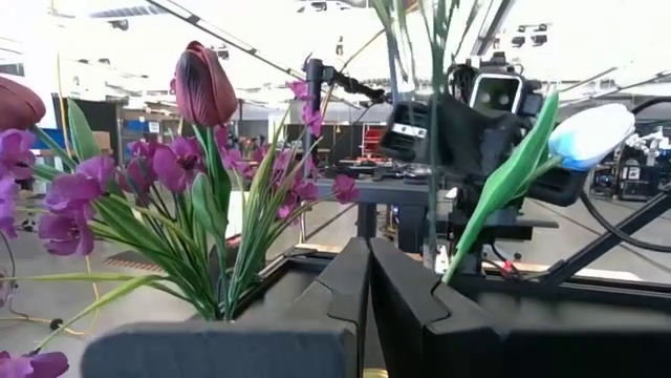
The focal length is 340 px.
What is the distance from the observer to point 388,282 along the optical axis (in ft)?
0.262

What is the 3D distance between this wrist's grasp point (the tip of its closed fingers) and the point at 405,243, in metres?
0.976

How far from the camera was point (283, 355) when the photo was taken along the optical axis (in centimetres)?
3.5

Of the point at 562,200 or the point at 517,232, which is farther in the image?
the point at 517,232

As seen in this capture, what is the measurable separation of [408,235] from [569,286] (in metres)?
0.487

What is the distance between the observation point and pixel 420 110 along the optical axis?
0.347 meters

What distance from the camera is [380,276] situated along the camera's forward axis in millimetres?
86

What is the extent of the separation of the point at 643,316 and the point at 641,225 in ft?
0.483

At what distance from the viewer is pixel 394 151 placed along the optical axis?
35.1cm

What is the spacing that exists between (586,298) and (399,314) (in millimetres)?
688

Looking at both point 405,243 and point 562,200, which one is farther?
point 405,243

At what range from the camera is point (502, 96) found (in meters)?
0.316

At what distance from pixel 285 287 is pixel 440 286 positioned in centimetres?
58.7

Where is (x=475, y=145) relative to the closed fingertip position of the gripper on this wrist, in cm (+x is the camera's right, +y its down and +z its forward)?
(10.0, -5.7, 16.4)

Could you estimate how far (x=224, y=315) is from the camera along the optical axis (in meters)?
0.316

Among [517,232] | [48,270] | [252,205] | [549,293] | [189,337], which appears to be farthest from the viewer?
[48,270]

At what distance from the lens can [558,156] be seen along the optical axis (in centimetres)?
24.6

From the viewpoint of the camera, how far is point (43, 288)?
2.480m

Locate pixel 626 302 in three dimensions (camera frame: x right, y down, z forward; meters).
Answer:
(0.494, 0.190, 0.576)

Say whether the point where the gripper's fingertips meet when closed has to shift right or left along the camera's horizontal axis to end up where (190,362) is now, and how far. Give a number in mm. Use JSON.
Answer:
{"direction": "left", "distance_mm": 26}

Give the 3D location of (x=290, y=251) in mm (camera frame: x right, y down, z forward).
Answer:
(-108, 133, 767)

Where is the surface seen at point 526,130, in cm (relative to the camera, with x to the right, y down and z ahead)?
(16.7, -5.4, 29.9)

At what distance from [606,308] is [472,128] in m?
0.510

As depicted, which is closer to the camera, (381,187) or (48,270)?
(381,187)

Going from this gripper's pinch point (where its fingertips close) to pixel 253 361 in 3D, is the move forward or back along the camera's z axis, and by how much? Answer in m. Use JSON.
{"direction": "back", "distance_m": 0.074}

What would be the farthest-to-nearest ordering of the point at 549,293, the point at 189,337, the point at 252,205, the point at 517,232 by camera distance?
the point at 517,232 → the point at 549,293 → the point at 252,205 → the point at 189,337

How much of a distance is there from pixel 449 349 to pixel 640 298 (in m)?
0.740
